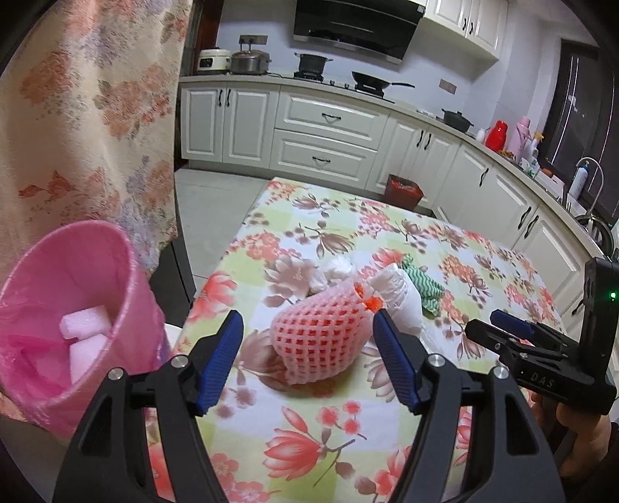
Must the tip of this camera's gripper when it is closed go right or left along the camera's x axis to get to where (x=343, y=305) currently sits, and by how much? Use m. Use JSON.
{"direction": "right", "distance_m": 0.028}

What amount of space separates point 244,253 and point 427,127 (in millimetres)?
1626

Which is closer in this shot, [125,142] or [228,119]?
[125,142]

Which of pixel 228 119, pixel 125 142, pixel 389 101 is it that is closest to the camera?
pixel 125 142

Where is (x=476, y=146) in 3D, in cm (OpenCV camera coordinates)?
(110.3, -70.9, 115.2)

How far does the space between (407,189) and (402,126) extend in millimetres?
449

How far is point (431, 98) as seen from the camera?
1.584 meters

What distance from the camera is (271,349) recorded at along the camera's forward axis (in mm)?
230

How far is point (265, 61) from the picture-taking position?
133.8 centimetres

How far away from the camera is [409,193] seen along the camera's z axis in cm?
147.7

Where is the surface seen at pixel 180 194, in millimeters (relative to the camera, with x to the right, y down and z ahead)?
(-907, -425, 1480)

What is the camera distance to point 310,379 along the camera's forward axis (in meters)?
0.197

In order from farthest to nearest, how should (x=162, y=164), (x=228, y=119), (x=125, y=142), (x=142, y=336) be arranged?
(x=228, y=119) > (x=162, y=164) > (x=125, y=142) > (x=142, y=336)

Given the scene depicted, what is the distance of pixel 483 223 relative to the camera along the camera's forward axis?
43.23 inches

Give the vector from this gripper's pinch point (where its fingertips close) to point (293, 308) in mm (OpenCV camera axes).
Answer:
(-13, 11, 71)

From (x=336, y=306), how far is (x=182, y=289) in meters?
0.747

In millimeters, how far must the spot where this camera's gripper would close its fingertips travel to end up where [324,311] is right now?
57

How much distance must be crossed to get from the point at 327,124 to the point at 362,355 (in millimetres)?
1552

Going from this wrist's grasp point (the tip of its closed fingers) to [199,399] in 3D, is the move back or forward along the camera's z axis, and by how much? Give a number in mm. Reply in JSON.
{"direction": "back", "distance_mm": 76}

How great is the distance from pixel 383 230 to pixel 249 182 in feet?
4.951

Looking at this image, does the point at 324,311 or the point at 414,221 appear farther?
the point at 414,221

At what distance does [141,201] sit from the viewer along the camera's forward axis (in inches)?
16.28

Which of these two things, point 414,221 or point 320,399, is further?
point 414,221

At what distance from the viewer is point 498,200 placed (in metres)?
0.972

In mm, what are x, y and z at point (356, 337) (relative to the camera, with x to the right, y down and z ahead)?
(39, 67, 183)

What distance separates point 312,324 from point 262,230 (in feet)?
0.704

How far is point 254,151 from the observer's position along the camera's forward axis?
1.608m
